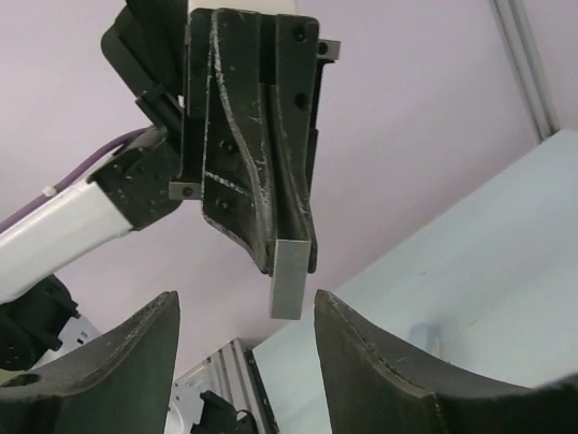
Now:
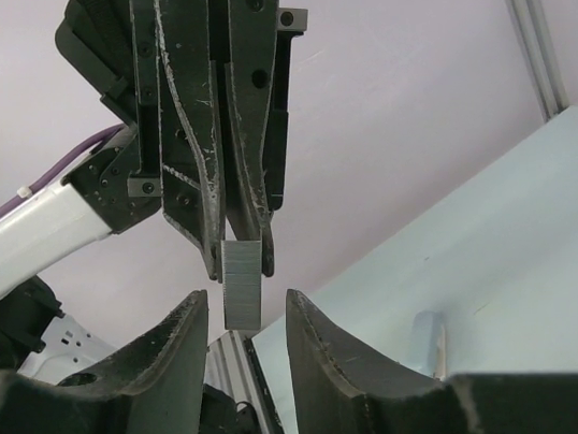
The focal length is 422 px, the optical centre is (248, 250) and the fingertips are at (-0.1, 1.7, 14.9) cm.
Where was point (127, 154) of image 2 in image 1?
[155, 154]
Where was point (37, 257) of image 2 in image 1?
[59, 253]
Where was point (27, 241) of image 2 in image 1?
[50, 239]
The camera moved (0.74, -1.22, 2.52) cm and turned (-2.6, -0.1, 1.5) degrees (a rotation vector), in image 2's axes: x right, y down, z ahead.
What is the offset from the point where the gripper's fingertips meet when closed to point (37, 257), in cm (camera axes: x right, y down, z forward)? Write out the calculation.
In image 1: (59, 253)
Lens distortion: small
Without the rotation = (59, 253) rotated by (2.6, 0.1, -1.5) degrees = (60, 239)
Parallax in x = 60 - 37 = 23 px
Pixels from centre = 60 - 248 = -188 px
Depth = (focal length · move right - pixels from centre · move ahead) / parallax = (422 · 0.74 - (-188) · 2.52) / 23 = (312.28 - (-473.76)) / 23 = 786.04 / 23 = 34.2 cm
Right of the camera ≈ -17.3 cm
Down from the camera ≈ 0.5 cm
Offset = (right, down, depth) - fingertips = (-17.3, 0.5, 34.2) - (-0.1, 1.7, 14.9) = (-17.2, -1.2, 19.3) cm
Is that point where the fingertips would close? no
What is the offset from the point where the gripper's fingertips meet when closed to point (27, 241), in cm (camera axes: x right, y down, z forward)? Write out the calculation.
In image 1: (50, 239)
Lens distortion: small
Without the rotation = (50, 239) rotated by (2.6, 0.1, -1.5) degrees = (50, 225)
Parallax in x = 50 - 27 = 23 px
Pixels from centre = 50 - 248 = -198 px
Depth = (focal length · move right - pixels from centre · move ahead) / parallax = (422 · 0.74 - (-198) · 2.52) / 23 = (312.28 - (-498.96)) / 23 = 811.24 / 23 = 35.3 cm
Right of the camera ≈ -18.7 cm
Down from the camera ≈ -0.8 cm
Offset = (right, down, depth) - fingertips = (-18.7, -0.8, 35.3) - (-0.1, 1.7, 14.9) = (-18.6, -2.5, 20.4) cm
Is that point where the fingertips would close? no
